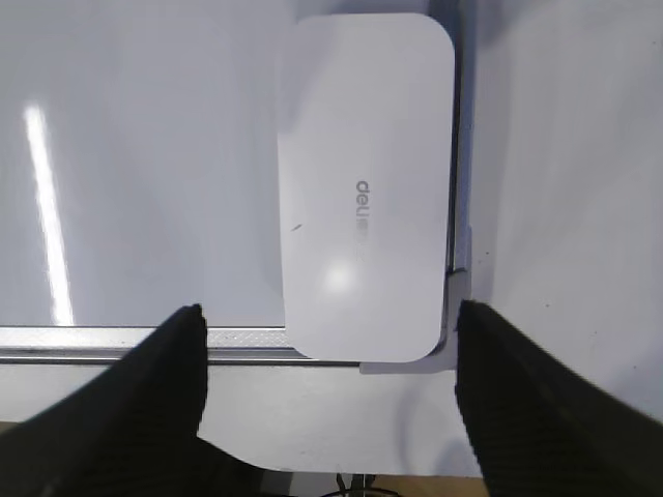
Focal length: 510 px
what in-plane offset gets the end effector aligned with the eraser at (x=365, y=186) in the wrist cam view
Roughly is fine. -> Right 14 mm; up 12 mm.
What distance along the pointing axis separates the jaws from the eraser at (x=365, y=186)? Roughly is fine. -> 72 mm.
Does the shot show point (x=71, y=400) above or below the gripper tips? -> Below.
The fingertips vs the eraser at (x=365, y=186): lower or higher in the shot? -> Lower.
